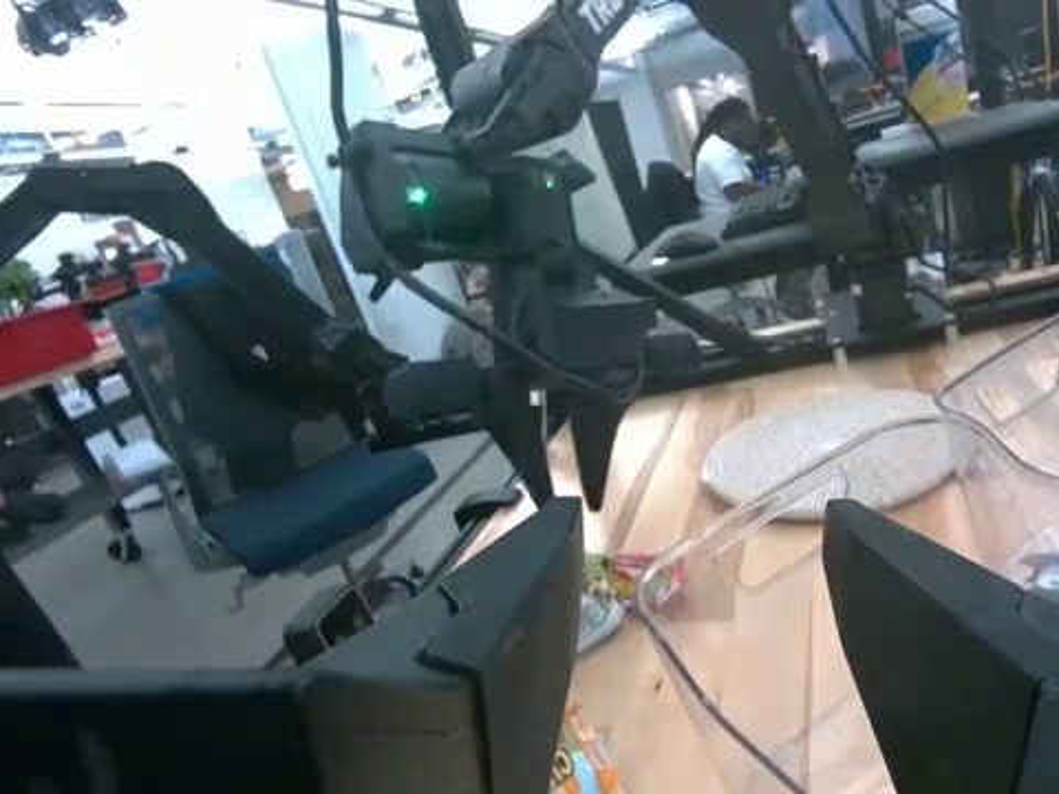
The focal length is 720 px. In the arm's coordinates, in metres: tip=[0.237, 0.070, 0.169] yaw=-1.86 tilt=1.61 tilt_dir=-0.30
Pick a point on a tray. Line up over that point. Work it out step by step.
Tray: pixel (784, 713)
Where the gripper would land: below the picture
Error right in the picture ~ 0.009 m
Error up in the picture ~ 0.169 m
Picture right, in the arm's axes = (cos(yaw), sin(yaw)) = (cos(-1.86), sin(-1.86)) = (-0.285, -0.958)
Picture up, in the arm's axes = (-sin(yaw), cos(yaw)) = (0.958, -0.285)
Move = error right * picture right + error up * picture up = 0.009 * (-0.285, -0.958) + 0.169 * (0.958, -0.285) = (0.159, -0.057) m
Goal = tip + move = (0.237, 0.070) + (0.159, -0.057) = (0.396, 0.013) m
Length of the move = sqrt(0.159**2 + (-0.057)**2) = 0.169 m
Lined up before the move (within 0.02 m)? 0.169 >= 0.02, so no
